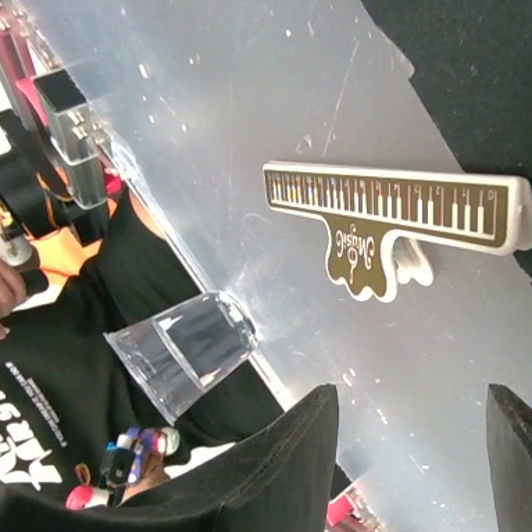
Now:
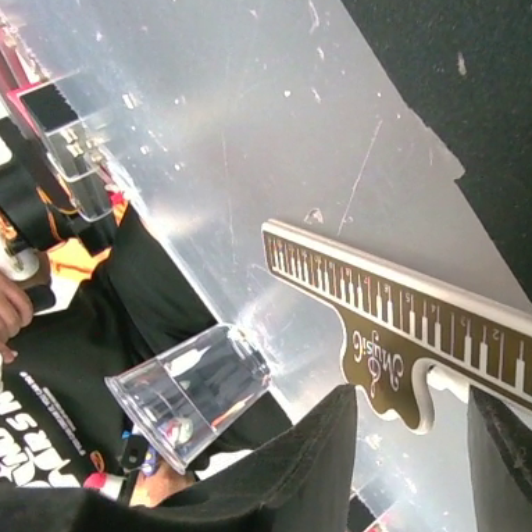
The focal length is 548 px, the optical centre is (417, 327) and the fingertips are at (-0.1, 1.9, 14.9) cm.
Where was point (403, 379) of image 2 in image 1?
[374, 257]
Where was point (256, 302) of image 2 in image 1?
[247, 258]
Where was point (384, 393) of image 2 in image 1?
[360, 275]
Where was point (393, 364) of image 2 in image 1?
[367, 247]
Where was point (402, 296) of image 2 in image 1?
[373, 186]
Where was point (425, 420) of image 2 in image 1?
[391, 283]
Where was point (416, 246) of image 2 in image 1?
[382, 146]
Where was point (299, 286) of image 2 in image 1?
[293, 209]
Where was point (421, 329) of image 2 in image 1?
[387, 208]
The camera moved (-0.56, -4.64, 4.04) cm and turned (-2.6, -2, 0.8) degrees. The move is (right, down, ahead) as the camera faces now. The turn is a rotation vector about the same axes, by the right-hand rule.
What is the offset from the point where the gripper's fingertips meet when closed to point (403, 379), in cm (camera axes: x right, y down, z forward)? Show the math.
Match in image 1: (374, 257)
Lens distortion: small
With the camera's turn undone = (374, 257) rotated by (2.6, 2, -0.8) degrees = (392, 232)
Shift in y = 232 - 379 = -147 px
Pixels from centre = 232 - 327 = -95 px
Depth = (focal length * move down - pixels from centre * move ahead) / shift = (548 * (-4.64) - (-95) * 4.04) / (-147) = (-2542.72 - (-383.8)) / (-147) = -2158.92 / (-147) = 14.7 cm
Right of the camera = (x - centre x) * depth / focal length = (403 - 417) * 14.7 / 548 = -0.4 cm
Down from the camera = (y - centre y) * depth / focal length = (379 - 327) * 14.7 / 548 = 1.4 cm
Offset = (right, down, depth) - fingertips = (-0.4, 1.4, 14.7) - (-0.1, 1.9, 14.9) = (-0.3, -0.5, -0.2) cm
If I closed now, would that point be between the fingertips? yes
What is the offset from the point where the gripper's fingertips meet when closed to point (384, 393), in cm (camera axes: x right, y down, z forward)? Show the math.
Match in image 1: (360, 275)
Lens distortion: small
With the camera's turn undone = (360, 275) rotated by (2.6, 2, -0.8) degrees = (378, 251)
Shift in y = 251 - 393 = -142 px
Pixels from centre = 251 - 327 = -76 px
Depth = (focal length * move down - pixels from centre * move ahead) / shift = (548 * (-4.64) - (-76) * 4.04) / (-142) = (-2542.72 - (-307.04)) / (-142) = -2235.68 / (-142) = 15.7 cm
Right of the camera = (x - centre x) * depth / focal length = (384 - 417) * 15.7 / 548 = -0.9 cm
Down from the camera = (y - centre y) * depth / focal length = (393 - 327) * 15.7 / 548 = 1.9 cm
Offset = (right, down, depth) - fingertips = (-0.9, 1.9, 15.7) - (-0.1, 1.9, 14.9) = (-0.8, 0.0, 0.8) cm
If I closed now, would that point be between the fingertips? maybe
